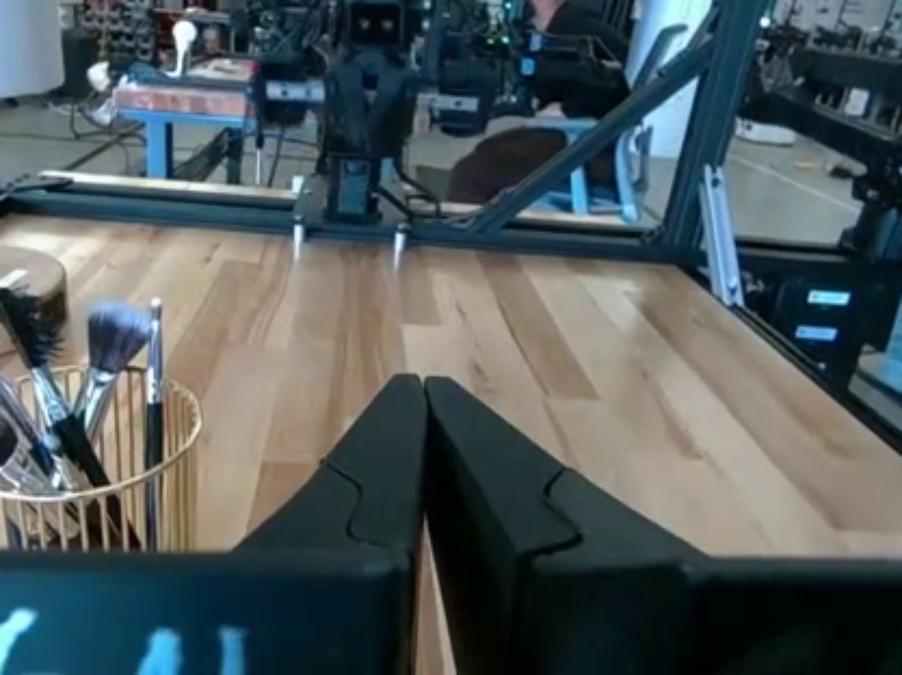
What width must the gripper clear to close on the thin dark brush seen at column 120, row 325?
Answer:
0.9 inches
